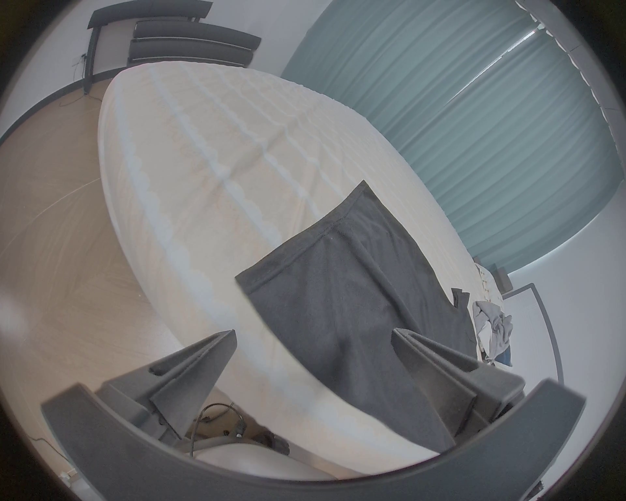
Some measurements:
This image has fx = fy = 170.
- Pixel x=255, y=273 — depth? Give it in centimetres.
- 12.7 centimetres
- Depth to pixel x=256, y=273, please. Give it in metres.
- 0.128 metres
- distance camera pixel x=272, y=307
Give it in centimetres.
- 11.9 centimetres
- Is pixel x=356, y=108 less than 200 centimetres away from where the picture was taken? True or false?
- true
